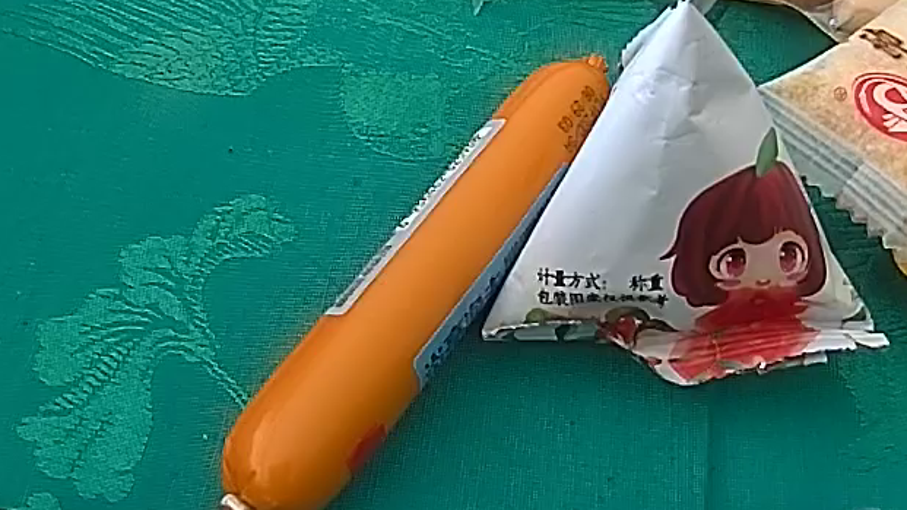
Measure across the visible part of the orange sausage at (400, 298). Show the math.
Real size ~ 1.6 cm
Edge pixels: (365, 268), (453, 342)
Size in pixels = sqrt((453 - 365)**2 + (342 - 268)**2) = 115 px
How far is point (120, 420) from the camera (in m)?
0.124
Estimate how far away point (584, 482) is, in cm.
11.8
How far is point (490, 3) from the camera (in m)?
0.177
